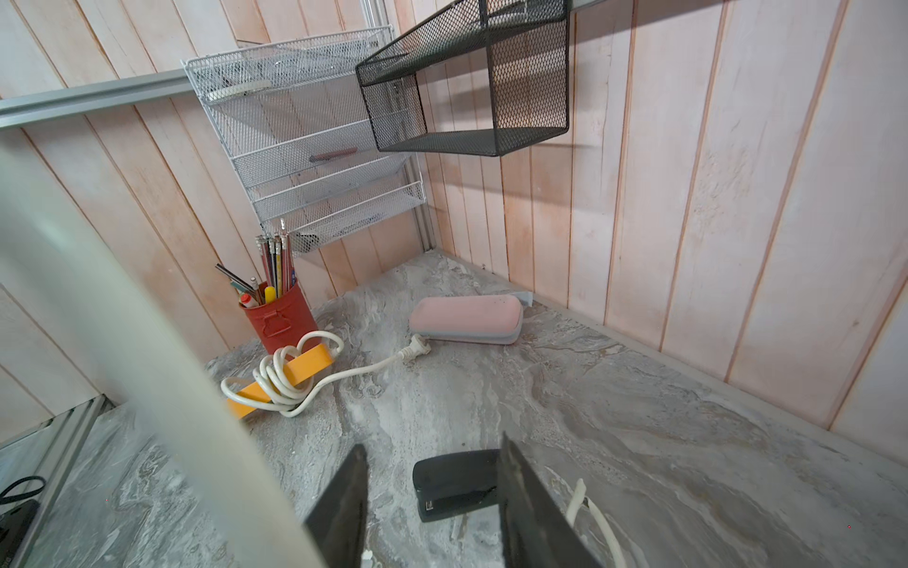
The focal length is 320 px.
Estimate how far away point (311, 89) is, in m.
0.617
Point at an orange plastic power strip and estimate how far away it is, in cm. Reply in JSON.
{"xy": [313, 361], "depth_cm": 43.8}
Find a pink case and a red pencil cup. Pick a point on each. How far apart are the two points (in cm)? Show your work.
Pink case: at (468, 318), depth ≈ 47.4 cm
Red pencil cup: at (282, 320), depth ≈ 50.5 cm
Offset across the image ≈ 29.3 cm
Depth offset = 50.5 − 47.4 = 3.1 cm
Straight-line distance = √(offset across the image² + depth offset²) = √(29.3² + 3.1²) = 29.5 cm
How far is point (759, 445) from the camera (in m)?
0.284
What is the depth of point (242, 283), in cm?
52.0
